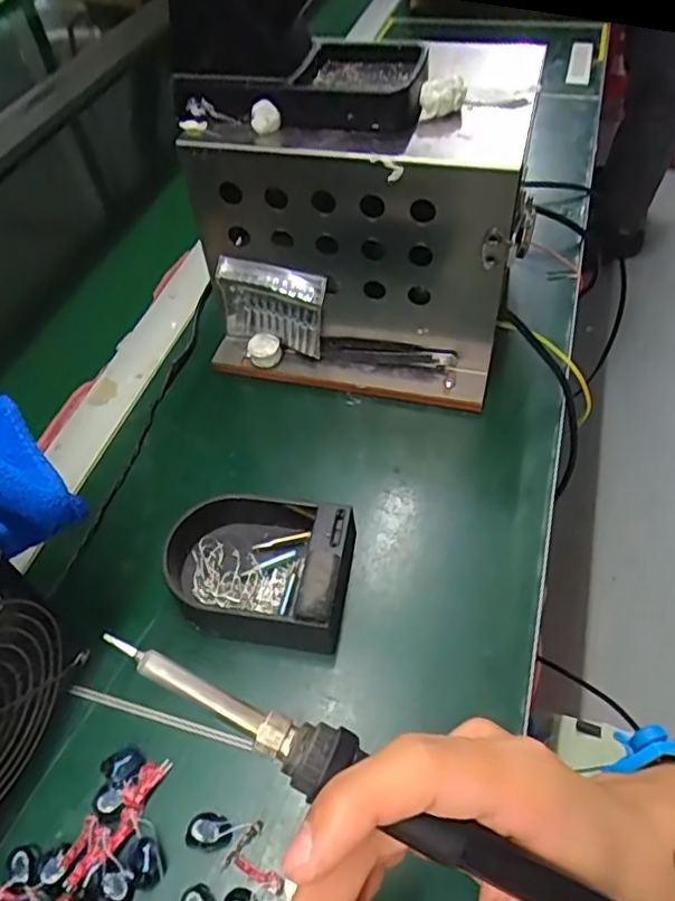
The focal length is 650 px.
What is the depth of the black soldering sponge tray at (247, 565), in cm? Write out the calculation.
Edges: (162, 569), (351, 569)
True size ≈ 10.6 cm
Size in pixels = 351 - 162 = 189 px
Distance = focal length × true size / size in pixels = 650 × 10.6 / 189 = 36.5 cm
